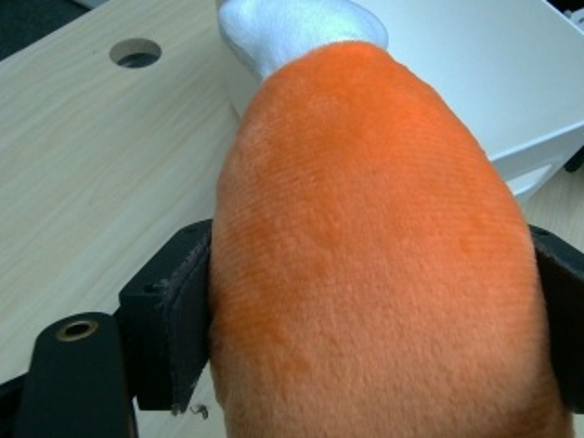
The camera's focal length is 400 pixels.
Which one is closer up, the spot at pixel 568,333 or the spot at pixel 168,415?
spot at pixel 568,333
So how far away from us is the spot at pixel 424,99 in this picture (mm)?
73
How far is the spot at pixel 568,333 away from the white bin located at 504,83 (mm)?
277
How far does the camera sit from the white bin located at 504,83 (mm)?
285
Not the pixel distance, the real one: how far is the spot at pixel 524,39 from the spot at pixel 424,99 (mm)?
263
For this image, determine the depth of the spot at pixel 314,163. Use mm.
65
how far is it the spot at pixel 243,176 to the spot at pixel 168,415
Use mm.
220
